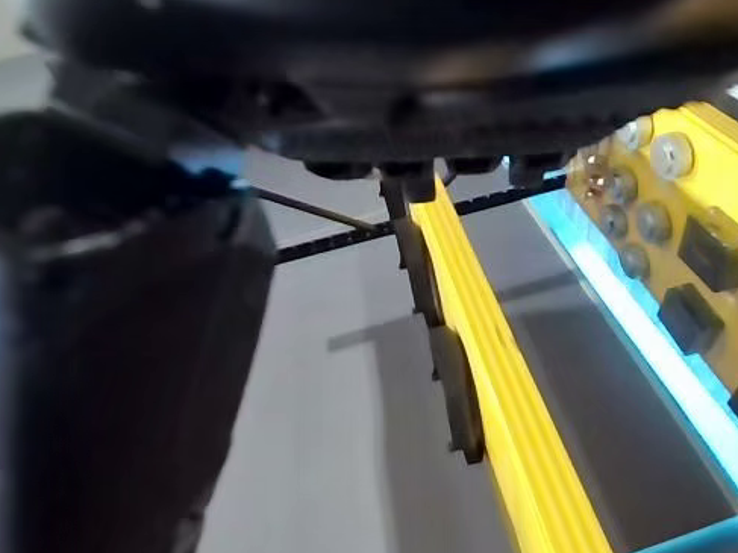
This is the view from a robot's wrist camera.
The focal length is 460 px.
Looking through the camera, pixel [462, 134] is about 63 millimeters away.
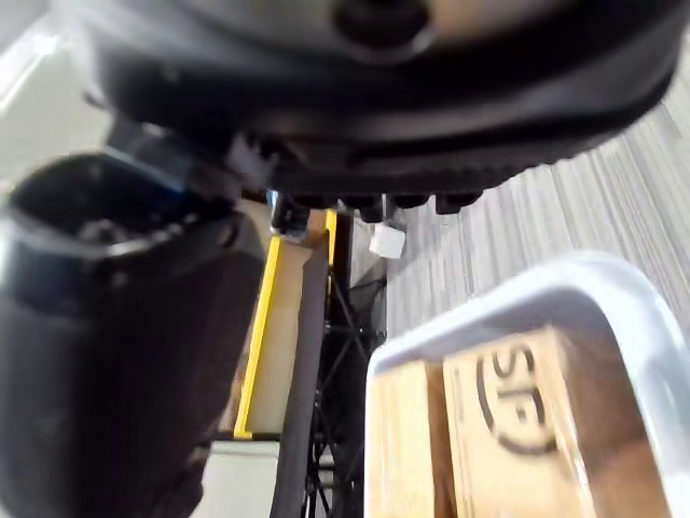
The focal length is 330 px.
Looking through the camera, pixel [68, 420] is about 45 millimeters away.
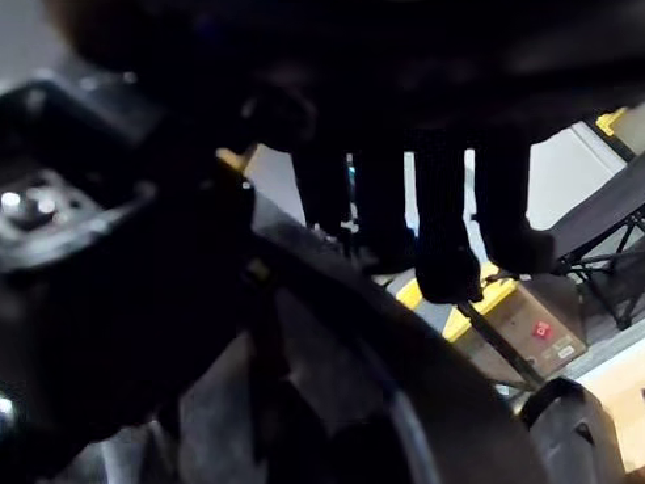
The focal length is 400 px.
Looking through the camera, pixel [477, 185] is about 99 millimeters away.
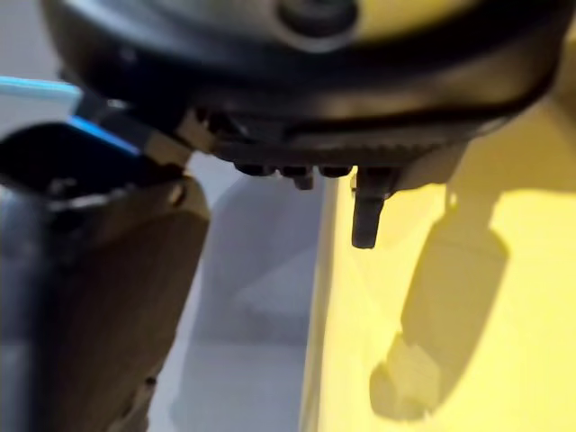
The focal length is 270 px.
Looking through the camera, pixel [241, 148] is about 61 millimeters away.
